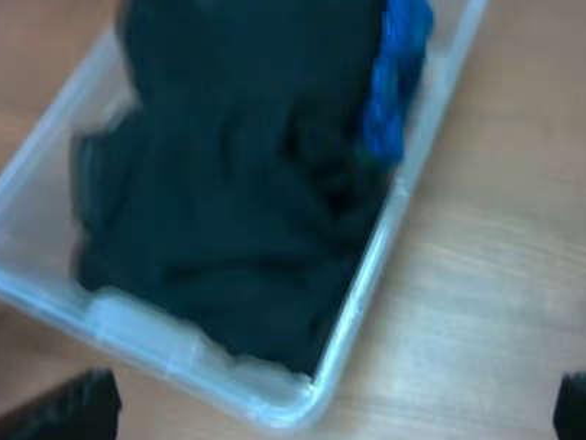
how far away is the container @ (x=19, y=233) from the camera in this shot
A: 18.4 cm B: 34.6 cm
B
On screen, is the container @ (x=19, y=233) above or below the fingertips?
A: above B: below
A
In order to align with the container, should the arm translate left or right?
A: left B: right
A
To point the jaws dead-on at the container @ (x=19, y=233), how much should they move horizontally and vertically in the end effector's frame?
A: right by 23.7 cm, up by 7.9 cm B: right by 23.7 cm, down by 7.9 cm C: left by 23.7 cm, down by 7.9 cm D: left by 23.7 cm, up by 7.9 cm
C
